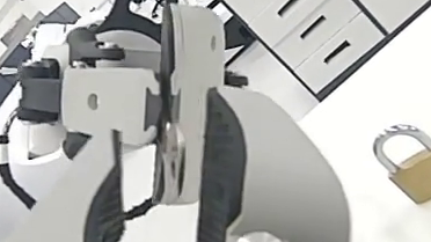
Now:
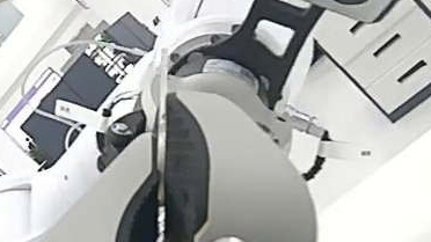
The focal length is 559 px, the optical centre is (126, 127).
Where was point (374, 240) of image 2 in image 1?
hidden
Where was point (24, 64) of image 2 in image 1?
out of view
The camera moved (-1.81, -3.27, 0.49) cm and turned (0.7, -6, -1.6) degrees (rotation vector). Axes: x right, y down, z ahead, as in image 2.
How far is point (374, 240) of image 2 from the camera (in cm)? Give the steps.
Same point in image 1: hidden, so can't triangulate
Depth by eye ≈ 51.9 cm
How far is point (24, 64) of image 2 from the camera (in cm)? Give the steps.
Same point in image 1: out of view, so can't triangulate
Depth by eye ≈ 567.0 cm
